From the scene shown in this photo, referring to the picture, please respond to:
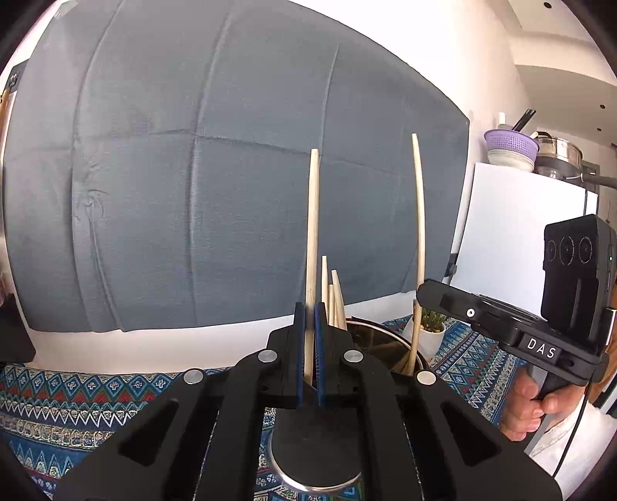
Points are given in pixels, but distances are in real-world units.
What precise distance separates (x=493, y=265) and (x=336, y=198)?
0.653 metres

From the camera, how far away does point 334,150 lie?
1.275 ft

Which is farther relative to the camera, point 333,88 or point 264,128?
point 333,88

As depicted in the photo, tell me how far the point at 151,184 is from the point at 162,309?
197 mm

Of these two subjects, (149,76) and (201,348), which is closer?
(149,76)

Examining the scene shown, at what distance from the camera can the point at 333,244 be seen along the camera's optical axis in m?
0.451

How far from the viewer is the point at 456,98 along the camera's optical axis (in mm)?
531

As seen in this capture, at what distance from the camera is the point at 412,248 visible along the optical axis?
1.949 ft

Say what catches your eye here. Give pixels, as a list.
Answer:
- dark cup (308, 451)
- chopstick (311, 246)

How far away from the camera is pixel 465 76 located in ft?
1.743

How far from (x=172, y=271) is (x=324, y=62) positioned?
1.417 feet

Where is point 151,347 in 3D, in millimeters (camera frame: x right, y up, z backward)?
(-269, -166, -322)

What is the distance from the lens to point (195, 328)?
0.365 m

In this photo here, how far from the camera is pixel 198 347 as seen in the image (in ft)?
1.207

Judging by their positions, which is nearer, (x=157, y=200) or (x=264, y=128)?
(x=157, y=200)

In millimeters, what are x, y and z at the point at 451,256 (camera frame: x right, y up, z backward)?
(525, -18, -754)

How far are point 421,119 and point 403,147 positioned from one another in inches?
4.52

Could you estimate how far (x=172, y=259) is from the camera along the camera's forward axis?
0.311 m
